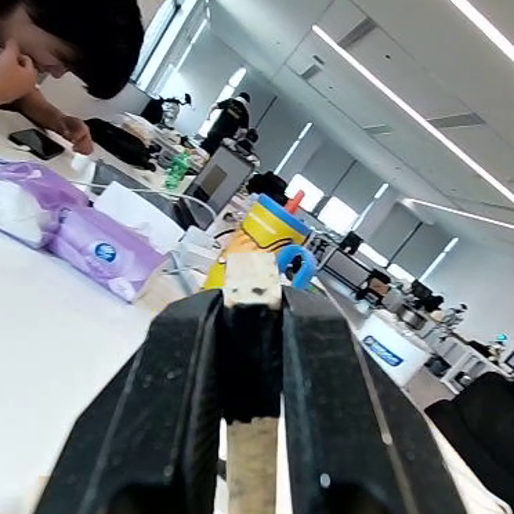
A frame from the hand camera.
Query: open gripper how much for the tissue box at pixel (91,241) in centimeters? Use a full sentence.
Result: The width across the tissue box at pixel (91,241) works out to 7.3cm.
Query: Looking at this picture, how long is the tissue box at pixel (91,241) in centimeters? Use a full sentence.
Result: Measured end to end, the tissue box at pixel (91,241) is approximately 12.1cm.
